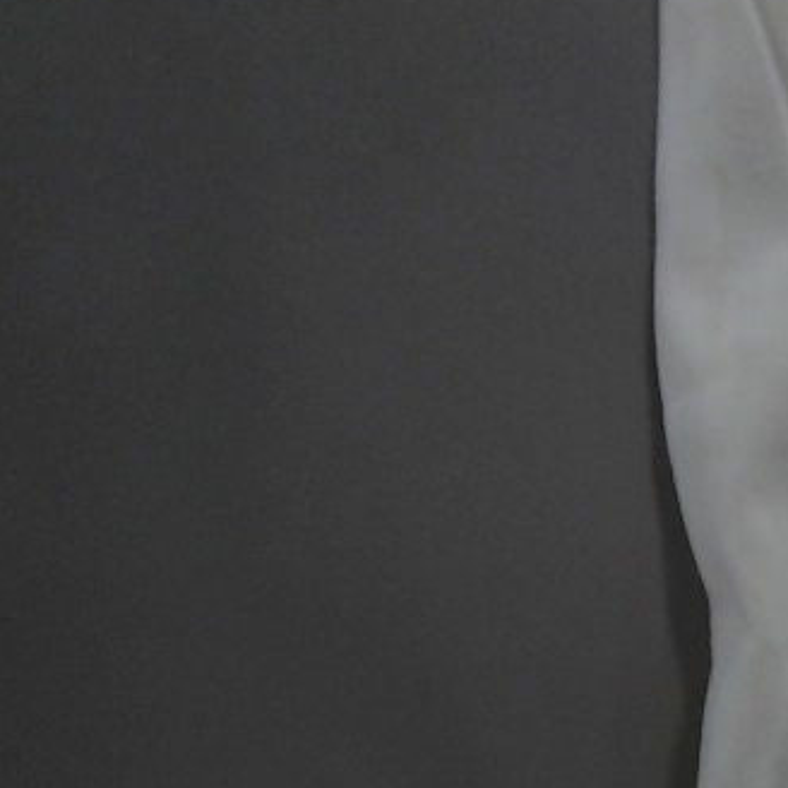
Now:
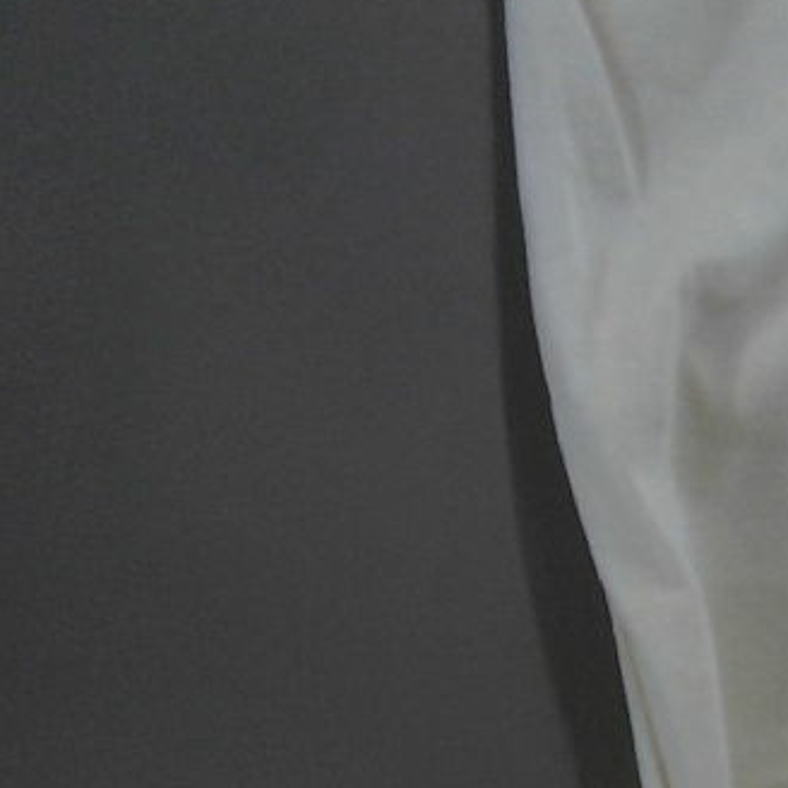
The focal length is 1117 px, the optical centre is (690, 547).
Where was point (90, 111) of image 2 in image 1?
[216, 100]
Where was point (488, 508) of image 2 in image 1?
[637, 537]
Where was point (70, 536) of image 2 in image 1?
[185, 562]
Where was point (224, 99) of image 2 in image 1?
[360, 86]
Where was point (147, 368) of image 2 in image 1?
[271, 380]
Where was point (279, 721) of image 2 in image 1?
[405, 768]
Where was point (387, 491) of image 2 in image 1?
[528, 517]
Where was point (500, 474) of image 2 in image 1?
[651, 500]
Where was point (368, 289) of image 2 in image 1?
[512, 295]
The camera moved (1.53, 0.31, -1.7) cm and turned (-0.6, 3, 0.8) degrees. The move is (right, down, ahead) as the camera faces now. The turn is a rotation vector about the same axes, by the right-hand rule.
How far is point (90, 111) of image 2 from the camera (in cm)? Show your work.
In image 1: (216, 100)
Lens distortion: small
Without the rotation = (216, 100) rotated by (0.6, -3, -0.8) degrees = (137, 83)
Parallax in x = 137 - 90 = 47 px
Pixels from centre = 137 - 690 = -553 px
Depth = (focal length * move right - pixels from centre * move ahead) / parallax = (1117 * 1.53 - (-553) * (-1.7)) / 47 = (1709.01 - 940.1) / 47 = 768.91 / 47 = 16.4 cm
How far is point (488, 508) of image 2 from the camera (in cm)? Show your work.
In image 1: (637, 537)
Lens distortion: small
Without the rotation = (637, 537) rotated by (0.6, -3, -0.8) degrees = (578, 526)
Parallax in x = 578 - 488 = 90 px
Pixels from centre = 578 - 690 = -112 px
Depth = (focal length * move right - pixels from centre * move ahead) / parallax = (1117 * 1.53 - (-112) * (-1.7)) / 90 = (1709.01 - 190.4) / 90 = 1518.61 / 90 = 16.9 cm
